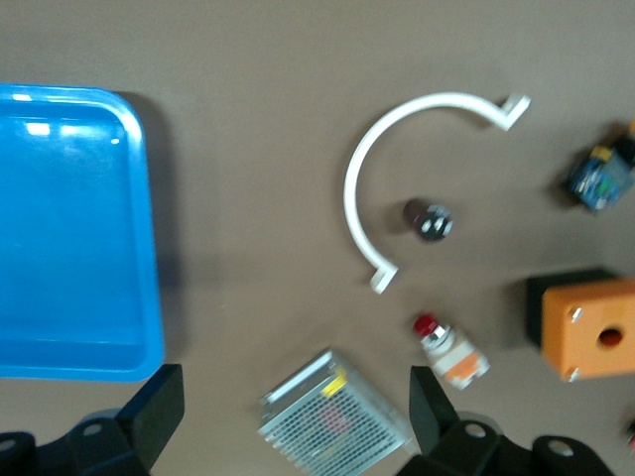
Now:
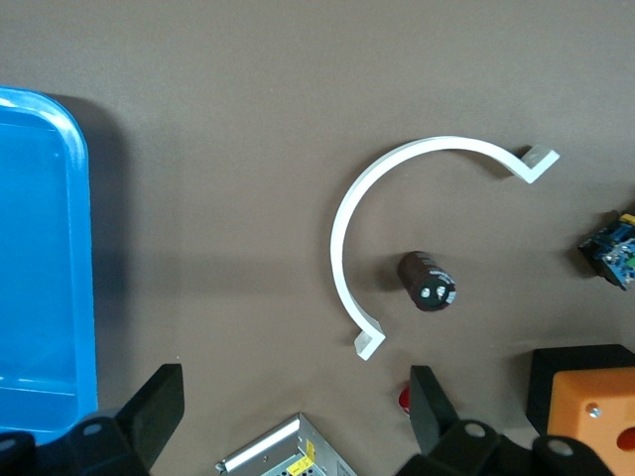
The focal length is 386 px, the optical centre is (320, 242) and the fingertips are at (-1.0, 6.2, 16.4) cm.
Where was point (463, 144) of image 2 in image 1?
[448, 101]
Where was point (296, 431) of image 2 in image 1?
[327, 363]
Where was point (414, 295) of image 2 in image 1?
[418, 234]
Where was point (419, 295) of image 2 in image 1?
[420, 232]
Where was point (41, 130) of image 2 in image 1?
[102, 120]
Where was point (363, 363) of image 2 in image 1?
[380, 298]
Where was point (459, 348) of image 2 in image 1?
[462, 279]
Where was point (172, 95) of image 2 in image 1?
[204, 83]
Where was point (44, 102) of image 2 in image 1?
[108, 97]
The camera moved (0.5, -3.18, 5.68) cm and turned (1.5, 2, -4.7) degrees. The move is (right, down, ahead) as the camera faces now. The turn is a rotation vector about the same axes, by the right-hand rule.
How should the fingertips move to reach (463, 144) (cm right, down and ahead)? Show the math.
Match in image 1: (448, 101)
Lens distortion: small
Corrected for the turn = (448, 101) rotated by (-1.5, -2, 4.7) degrees = (443, 124)
Parallax in x = 443 - 463 = -20 px
Pixels from centre = 443 - 320 = 123 px
Depth = (focal length * move right - pixels from centre * move ahead) / parallax = (386 * 0.5 - 123 * 5.68) / (-20) = (193 - 698.64) / (-20) = -505.64 / (-20) = 25.3 cm
Right of the camera = (x - centre x) * depth / focal length = (463 - 320) * 25.3 / 386 = 9.4 cm
Down from the camera = (y - centre y) * depth / focal length = (144 - 242) * 25.3 / 386 = -6.4 cm
Offset = (right, down, depth) - fingertips = (9.4, -6.4, 25.3) - (-1.0, 6.2, 16.4) = (10.4, -12.6, 8.9) cm
Would closing now pinch that exact spot? no
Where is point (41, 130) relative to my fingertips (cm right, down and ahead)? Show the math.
Match in image 1: (102, 120)
Lens distortion: small
Corrected for the turn = (102, 120) rotated by (-1.5, -2, 4.7) degrees = (96, 111)
Parallax in x = 96 - 41 = 55 px
Pixels from centre = 96 - 320 = -224 px
Depth = (focal length * move right - pixels from centre * move ahead) / parallax = (386 * 0.5 - (-224) * 5.68) / 55 = (193 - (-1272.32)) / 55 = 1465.32 / 55 = 26.6 cm
Right of the camera: about -19.5 cm
Down from the camera: about -7.8 cm
Offset = (right, down, depth) - fingertips = (-19.5, -7.8, 26.6) - (-1.0, 6.2, 16.4) = (-18.5, -14.0, 10.2) cm
Would closing now pinch that exact spot? no
